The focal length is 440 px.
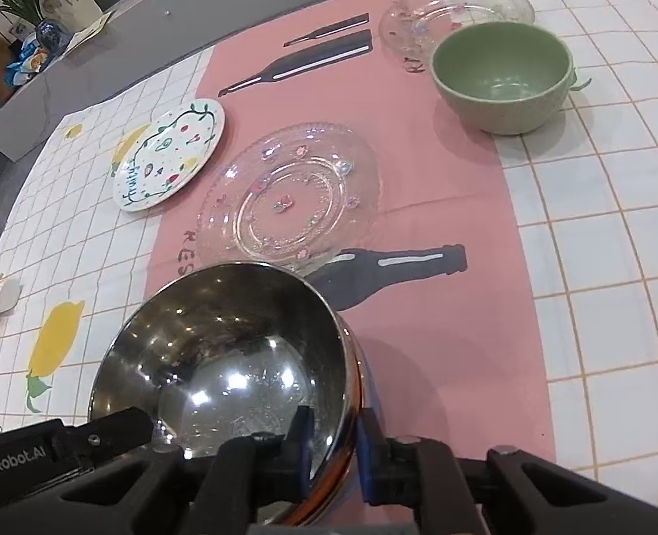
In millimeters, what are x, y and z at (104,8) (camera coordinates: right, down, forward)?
(-940, -1124, 1491)

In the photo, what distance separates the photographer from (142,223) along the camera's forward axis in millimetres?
406

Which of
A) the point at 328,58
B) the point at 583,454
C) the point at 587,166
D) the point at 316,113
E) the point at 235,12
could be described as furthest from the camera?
the point at 235,12

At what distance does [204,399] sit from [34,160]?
7.190 ft

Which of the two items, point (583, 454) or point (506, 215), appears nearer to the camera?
point (583, 454)

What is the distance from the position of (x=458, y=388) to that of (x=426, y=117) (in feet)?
0.676

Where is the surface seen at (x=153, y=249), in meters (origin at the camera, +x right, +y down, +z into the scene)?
(-0.156, -0.018, 0.378)

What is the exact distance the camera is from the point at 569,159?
0.862ft

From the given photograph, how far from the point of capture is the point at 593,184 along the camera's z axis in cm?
24.8

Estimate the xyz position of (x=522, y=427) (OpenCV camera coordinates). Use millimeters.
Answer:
(99, 79, 201)

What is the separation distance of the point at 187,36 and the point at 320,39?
128.2 centimetres

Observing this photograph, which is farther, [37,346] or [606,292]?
[37,346]

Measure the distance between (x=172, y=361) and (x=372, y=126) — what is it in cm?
24.0

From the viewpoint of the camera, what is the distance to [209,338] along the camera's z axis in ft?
0.646

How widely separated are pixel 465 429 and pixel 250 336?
0.119 metres

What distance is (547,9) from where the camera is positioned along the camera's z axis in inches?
13.52

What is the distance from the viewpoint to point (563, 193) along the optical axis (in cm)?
25.4

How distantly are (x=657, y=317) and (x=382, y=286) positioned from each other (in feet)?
0.545

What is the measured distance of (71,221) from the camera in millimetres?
479

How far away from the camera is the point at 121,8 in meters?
1.377

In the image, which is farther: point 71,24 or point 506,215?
point 71,24

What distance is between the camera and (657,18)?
292 millimetres

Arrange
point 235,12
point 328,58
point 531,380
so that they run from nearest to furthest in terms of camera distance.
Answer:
1. point 531,380
2. point 328,58
3. point 235,12
